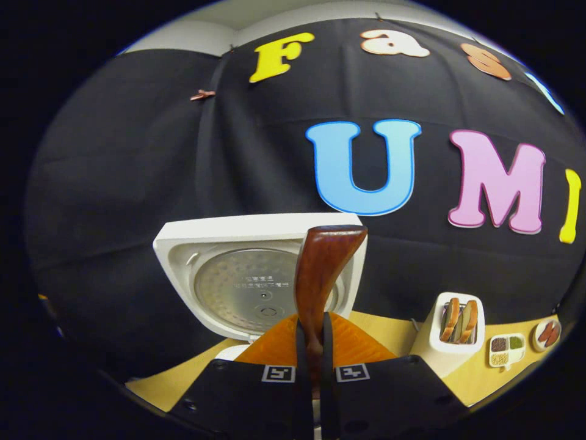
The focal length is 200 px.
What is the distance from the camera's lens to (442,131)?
0.369m

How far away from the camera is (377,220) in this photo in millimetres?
525

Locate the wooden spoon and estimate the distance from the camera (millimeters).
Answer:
(320, 269), 92 millimeters

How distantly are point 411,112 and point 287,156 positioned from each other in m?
0.405

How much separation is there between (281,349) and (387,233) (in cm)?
52.1

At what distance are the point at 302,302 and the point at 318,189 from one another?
0.496 meters

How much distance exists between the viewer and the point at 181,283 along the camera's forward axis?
0.711 ft

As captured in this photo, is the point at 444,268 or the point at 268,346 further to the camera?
the point at 444,268

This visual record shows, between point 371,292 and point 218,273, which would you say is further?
point 371,292

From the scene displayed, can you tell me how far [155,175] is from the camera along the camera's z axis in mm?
636

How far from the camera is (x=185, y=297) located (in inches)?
9.13

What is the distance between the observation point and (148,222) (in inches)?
26.93

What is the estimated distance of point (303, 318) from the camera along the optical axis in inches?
4.07

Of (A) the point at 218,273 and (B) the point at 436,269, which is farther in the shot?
(B) the point at 436,269

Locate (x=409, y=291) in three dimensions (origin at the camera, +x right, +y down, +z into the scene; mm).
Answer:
(374, 265, 512)

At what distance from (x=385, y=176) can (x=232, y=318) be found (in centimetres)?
52.2

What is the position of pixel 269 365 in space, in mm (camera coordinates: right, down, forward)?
(-13, 74, 64)

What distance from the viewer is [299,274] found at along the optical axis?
0.314 feet
